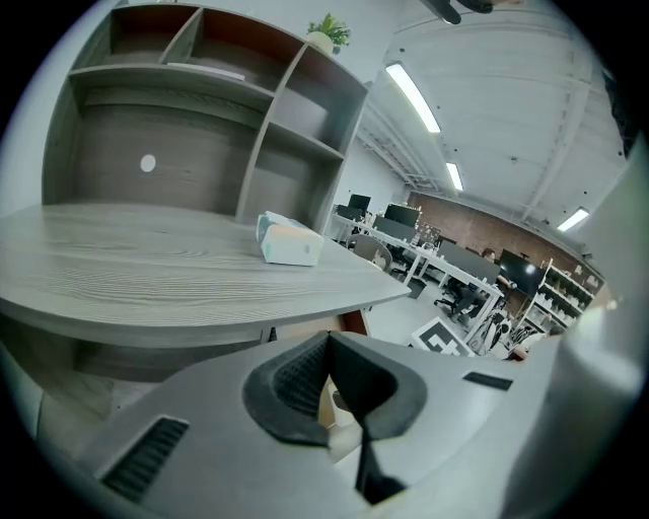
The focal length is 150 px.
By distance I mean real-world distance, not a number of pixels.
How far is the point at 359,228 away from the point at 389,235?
2.748 ft

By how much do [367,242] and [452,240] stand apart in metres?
3.489

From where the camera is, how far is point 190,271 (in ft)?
0.426

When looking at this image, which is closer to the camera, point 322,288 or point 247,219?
point 322,288

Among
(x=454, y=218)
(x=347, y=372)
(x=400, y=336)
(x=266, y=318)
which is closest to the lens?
(x=347, y=372)

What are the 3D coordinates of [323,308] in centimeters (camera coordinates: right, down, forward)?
(-0.1, 5.4, 15.7)

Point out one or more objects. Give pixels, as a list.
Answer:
- desk (202, 91)

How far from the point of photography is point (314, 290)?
0.608 feet

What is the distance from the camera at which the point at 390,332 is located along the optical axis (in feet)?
4.291

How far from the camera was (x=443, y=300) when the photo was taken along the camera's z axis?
7.628 ft

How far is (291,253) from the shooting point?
0.222 m

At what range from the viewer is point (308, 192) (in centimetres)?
52.9

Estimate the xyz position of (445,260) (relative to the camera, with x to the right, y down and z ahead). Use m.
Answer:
(1.549, 0.021, 1.666)

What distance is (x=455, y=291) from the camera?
6.330 feet

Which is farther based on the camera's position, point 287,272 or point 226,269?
point 287,272

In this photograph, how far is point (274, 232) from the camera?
0.200m

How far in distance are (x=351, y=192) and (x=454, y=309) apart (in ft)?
10.851

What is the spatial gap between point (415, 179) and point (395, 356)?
5.397 m
